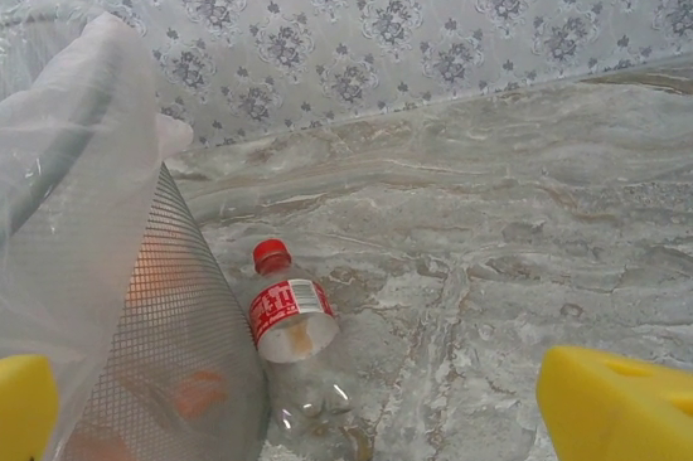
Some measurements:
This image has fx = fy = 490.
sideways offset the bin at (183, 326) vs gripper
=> It's 5.8 centimeters to the left.
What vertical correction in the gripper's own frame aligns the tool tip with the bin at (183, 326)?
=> It's 10.6 centimeters down in the gripper's frame.
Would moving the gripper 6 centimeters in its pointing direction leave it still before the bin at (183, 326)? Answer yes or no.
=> Yes
